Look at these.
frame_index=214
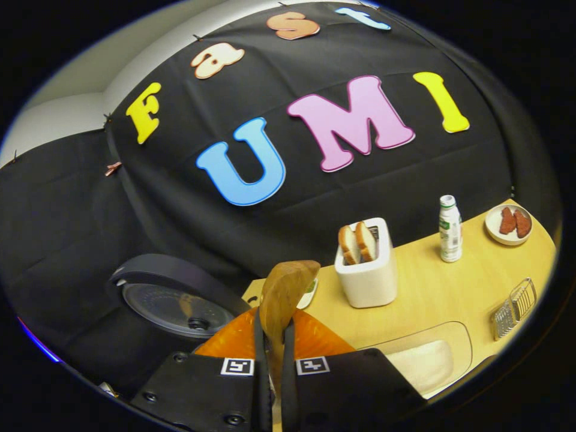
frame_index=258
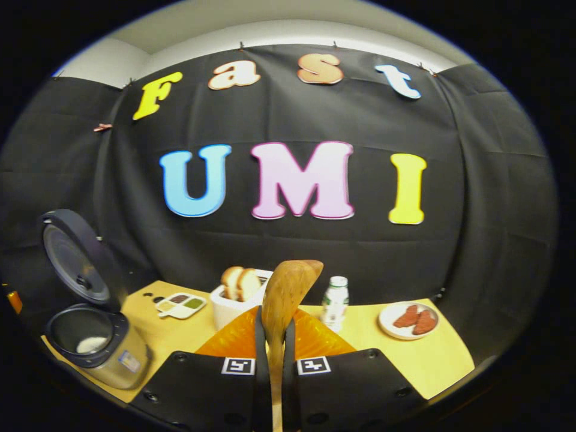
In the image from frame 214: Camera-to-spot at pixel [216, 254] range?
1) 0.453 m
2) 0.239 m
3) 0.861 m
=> 3
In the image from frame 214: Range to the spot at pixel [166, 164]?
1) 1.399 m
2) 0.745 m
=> 2
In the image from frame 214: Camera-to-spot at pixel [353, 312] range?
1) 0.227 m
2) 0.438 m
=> 2
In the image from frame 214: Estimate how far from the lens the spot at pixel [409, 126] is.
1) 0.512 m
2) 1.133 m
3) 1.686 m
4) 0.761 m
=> 1
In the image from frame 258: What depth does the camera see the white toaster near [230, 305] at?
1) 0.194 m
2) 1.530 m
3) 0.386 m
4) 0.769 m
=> 3
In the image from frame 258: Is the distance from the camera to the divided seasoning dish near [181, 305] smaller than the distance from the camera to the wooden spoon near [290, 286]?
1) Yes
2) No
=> 2
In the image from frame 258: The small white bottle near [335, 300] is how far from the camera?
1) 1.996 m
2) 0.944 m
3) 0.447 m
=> 3
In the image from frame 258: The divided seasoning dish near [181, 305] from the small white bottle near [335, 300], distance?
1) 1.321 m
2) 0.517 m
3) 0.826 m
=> 2
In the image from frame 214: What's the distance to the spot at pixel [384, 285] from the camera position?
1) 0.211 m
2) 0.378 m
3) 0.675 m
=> 2
